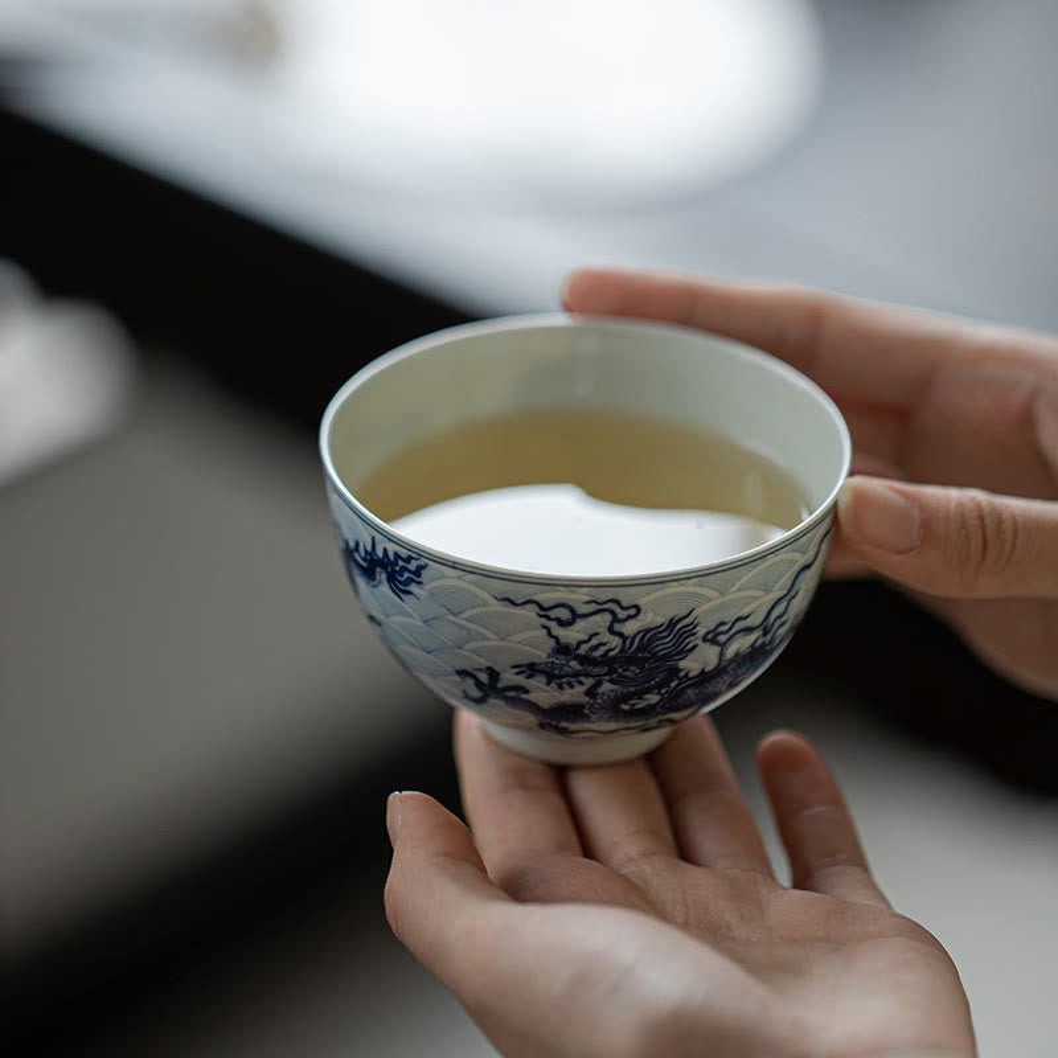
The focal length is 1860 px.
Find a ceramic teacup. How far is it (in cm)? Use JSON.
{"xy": [566, 614], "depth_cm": 25.3}
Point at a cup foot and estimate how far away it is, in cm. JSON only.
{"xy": [577, 745], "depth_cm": 29.2}
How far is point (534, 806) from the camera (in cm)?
30.7
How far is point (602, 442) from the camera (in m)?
0.33
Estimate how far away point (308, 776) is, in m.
0.40
